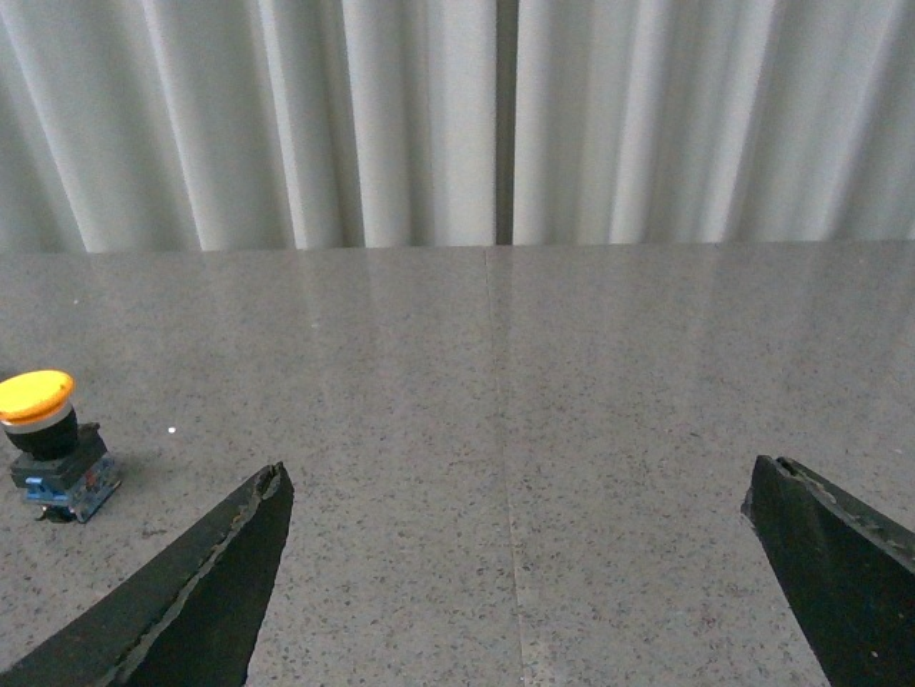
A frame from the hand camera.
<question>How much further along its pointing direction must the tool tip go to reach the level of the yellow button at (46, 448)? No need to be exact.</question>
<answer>0.14 m.</answer>
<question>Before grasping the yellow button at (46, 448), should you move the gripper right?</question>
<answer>No.</answer>
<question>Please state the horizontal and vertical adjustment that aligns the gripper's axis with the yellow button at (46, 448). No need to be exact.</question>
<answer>0.21 m left, 0.11 m down.</answer>
